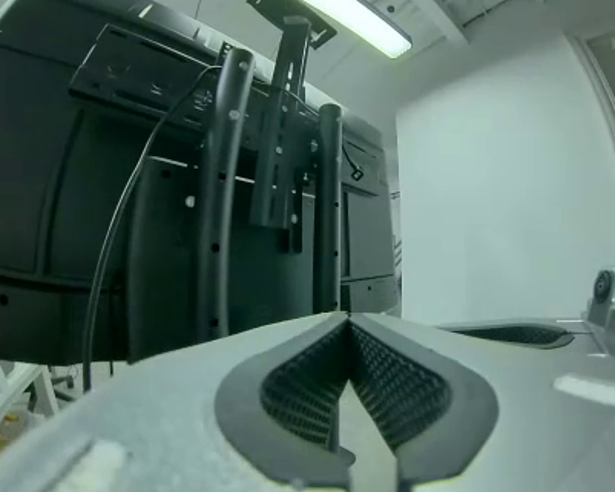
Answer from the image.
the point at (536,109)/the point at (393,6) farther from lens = point at (393,6)
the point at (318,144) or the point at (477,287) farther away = point at (477,287)
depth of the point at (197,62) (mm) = 284
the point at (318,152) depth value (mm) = 428
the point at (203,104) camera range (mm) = 300
